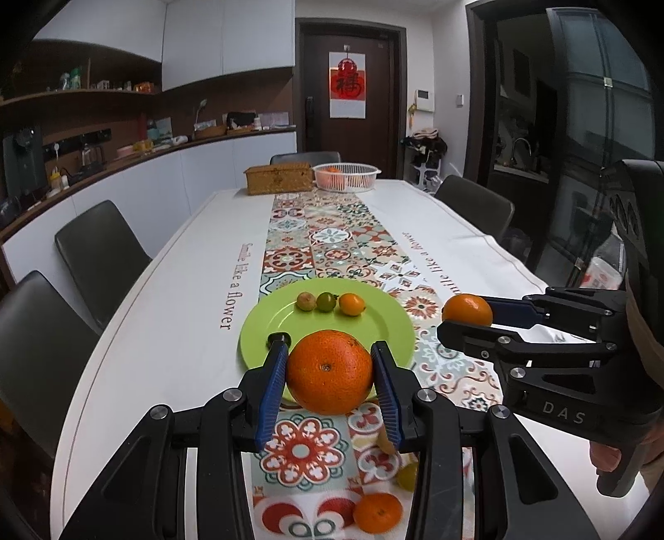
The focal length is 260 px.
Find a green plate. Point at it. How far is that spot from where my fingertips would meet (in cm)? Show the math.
Where the fingertips would meet: pixel (328, 348), depth: about 13.1 cm
Green plate: pixel (386, 328), depth: about 32.7 cm
Ahead = object depth - fingertip depth = 32.7 - 13.1 = 19.6 cm
Right of the fingertips: about 7.6 cm
Down from the fingertips: about 2.7 cm
Straight-line distance = sqrt(ahead^2 + right^2 + down^2) = sqrt(19.6^2 + 7.6^2 + 2.7^2) = 21.2 cm
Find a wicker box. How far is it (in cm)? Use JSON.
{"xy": [278, 177], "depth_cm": 88.9}
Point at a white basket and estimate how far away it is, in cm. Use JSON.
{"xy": [347, 177], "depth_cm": 86.5}
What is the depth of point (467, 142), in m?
1.51
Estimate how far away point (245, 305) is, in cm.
38.6
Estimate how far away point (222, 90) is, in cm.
149.0
